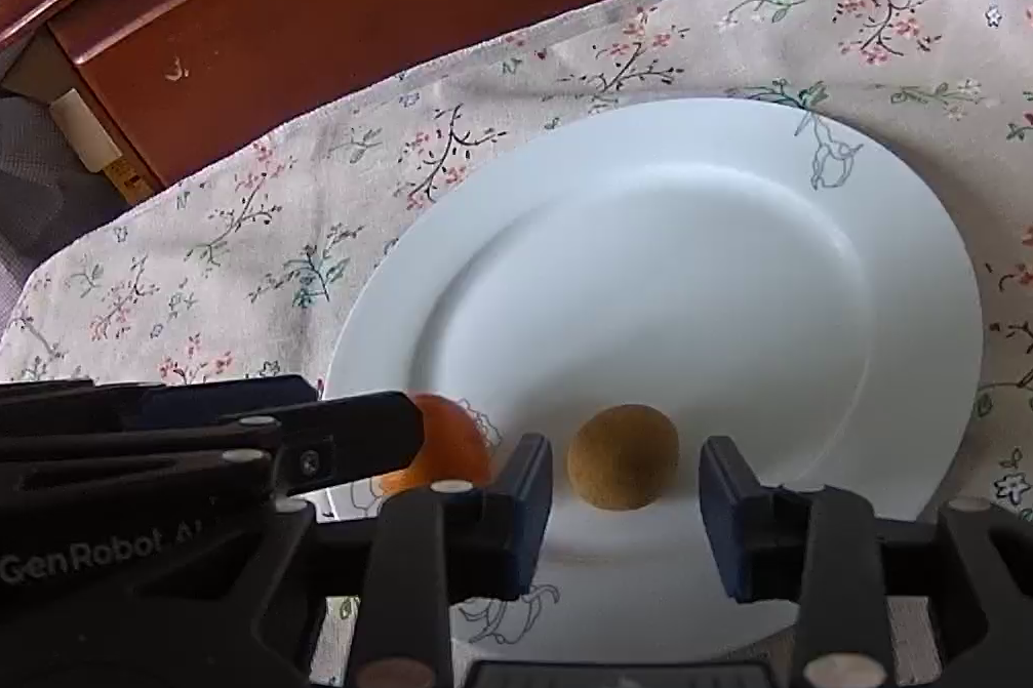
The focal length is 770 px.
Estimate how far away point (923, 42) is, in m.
0.288
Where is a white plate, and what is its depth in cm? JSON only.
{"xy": [751, 272], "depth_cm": 23.8}
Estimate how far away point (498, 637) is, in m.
0.172
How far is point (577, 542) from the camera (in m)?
0.194
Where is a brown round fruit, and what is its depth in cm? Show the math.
Position in the image: (626, 452)
Opposite edges: (566, 457), (677, 457)
Size in the image = 677 - 566 = 111 px
Physical size: about 2.8 cm
Distance from the camera = focal length * physical size / size in the image = 770 * 2.8 / 111 = 19.4 cm
